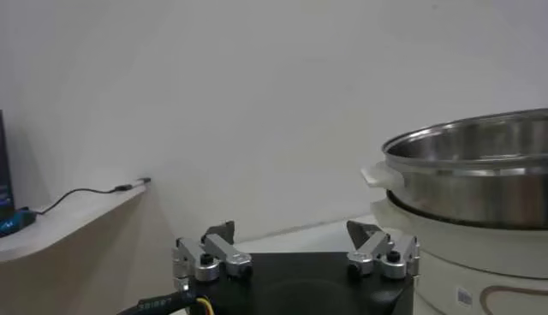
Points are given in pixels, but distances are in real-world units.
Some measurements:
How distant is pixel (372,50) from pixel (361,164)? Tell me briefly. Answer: Straight-line distance, pixel (361,164) to pixel (372,50): 27.5 cm.
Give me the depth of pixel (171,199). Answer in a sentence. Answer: The depth at pixel (171,199) is 72.7 cm.
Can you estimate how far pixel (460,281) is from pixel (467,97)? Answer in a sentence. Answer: Pixel (460,281) lies at a distance from pixel (467,97) of about 52.8 cm.
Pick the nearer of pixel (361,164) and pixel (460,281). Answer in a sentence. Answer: Of pixel (460,281) and pixel (361,164), the one nearer the lens is pixel (460,281).
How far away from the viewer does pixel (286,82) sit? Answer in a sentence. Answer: In camera coordinates, pixel (286,82) has a depth of 68.1 cm.
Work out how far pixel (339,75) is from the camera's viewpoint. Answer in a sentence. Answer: Seen from the camera, pixel (339,75) lies at a depth of 67.8 cm.
